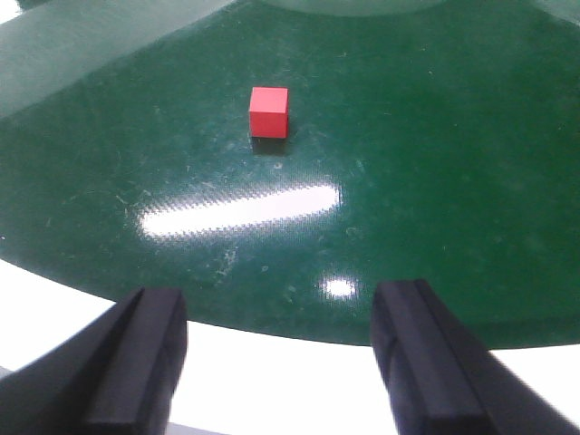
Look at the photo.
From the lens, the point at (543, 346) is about 0.32 meters away.
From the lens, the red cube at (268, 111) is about 0.42 meters away.
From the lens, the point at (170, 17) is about 0.57 meters away.
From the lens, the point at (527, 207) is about 0.39 meters away.
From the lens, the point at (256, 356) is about 0.27 meters away.
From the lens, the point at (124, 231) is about 0.38 meters away.
